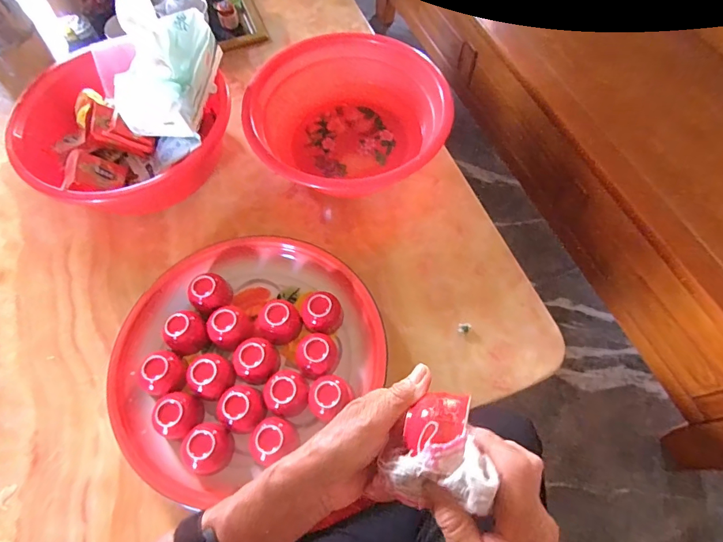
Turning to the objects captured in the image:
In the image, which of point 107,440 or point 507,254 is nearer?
point 107,440

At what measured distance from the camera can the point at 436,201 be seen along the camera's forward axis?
67.5 cm

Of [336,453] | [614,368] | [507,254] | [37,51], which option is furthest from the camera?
[614,368]

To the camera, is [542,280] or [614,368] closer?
[614,368]

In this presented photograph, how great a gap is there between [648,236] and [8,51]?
1.335 metres

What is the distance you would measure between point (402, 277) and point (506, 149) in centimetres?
86.9

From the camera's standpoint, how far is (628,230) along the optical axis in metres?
0.918

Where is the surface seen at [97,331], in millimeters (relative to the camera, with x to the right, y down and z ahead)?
(-359, 82, 584)

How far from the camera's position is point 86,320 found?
59.1cm

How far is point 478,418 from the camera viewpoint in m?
0.999

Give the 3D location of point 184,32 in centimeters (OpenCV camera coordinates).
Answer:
(-23.6, -31.9, 57.3)

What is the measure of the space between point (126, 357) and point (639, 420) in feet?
3.766

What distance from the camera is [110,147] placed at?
0.618 m

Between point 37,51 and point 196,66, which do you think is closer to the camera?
point 196,66

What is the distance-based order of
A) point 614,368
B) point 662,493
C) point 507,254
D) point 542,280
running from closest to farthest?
1. point 507,254
2. point 662,493
3. point 614,368
4. point 542,280

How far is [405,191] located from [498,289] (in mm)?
213

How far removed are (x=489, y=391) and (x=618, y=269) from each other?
65.0cm

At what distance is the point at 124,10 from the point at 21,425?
1.721 feet

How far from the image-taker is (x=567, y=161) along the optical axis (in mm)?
1038

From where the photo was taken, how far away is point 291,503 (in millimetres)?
290

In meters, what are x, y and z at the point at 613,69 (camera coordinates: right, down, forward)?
(0.663, -0.531, 1.129)

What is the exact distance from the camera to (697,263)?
854 millimetres

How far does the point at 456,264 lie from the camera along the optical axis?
62.3 centimetres
